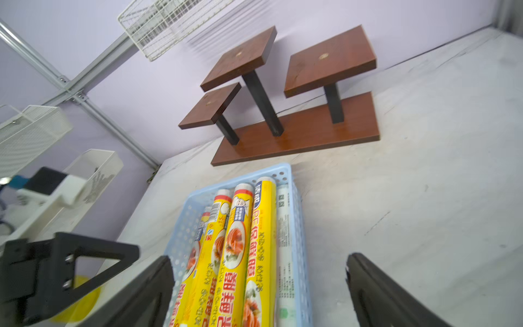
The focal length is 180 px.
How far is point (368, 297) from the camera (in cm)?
7.6
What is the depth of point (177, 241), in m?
0.368
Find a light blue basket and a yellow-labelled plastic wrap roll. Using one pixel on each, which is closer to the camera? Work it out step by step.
Light blue basket: pixel (200, 199), depth ≈ 42.7 cm
Yellow-labelled plastic wrap roll: pixel (260, 287), depth ≈ 22.4 cm
Comparison: 22.4 < 42.7
Answer: yellow-labelled plastic wrap roll
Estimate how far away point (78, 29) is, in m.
0.543
